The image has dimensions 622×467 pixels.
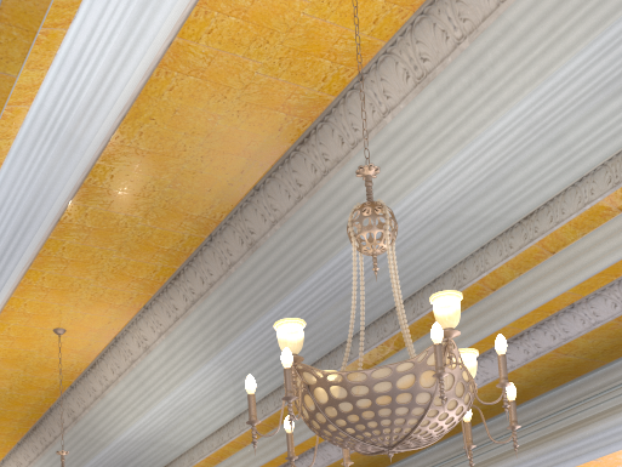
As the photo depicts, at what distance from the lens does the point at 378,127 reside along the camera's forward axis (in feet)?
18.0

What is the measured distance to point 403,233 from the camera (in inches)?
229

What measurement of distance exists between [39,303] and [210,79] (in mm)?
2687

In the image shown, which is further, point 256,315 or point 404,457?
point 404,457

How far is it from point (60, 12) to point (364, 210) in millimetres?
1352

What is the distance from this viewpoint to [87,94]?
461cm

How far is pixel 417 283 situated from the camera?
6008mm

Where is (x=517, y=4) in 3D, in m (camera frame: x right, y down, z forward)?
(0.83, -0.87, 4.75)

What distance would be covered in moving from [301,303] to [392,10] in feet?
6.50

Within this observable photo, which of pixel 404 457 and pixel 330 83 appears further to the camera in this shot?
pixel 404 457

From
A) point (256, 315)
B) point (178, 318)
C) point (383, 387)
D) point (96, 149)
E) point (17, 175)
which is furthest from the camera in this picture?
point (178, 318)

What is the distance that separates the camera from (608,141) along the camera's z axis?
493 centimetres

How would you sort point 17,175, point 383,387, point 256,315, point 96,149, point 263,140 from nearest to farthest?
point 383,387 → point 17,175 → point 96,149 → point 263,140 → point 256,315

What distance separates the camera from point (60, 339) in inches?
306

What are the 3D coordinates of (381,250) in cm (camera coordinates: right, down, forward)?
(27, 7, 424)

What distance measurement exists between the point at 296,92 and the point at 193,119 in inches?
21.4

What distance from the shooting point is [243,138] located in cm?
587

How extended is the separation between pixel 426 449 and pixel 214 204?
2.24 metres

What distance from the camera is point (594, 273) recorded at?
16.8 feet

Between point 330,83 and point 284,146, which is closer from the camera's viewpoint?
point 330,83

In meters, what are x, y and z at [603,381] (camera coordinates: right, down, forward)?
(1.66, 0.81, 5.97)

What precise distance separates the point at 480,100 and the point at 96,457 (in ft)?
17.8

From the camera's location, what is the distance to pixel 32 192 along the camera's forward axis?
5212 mm
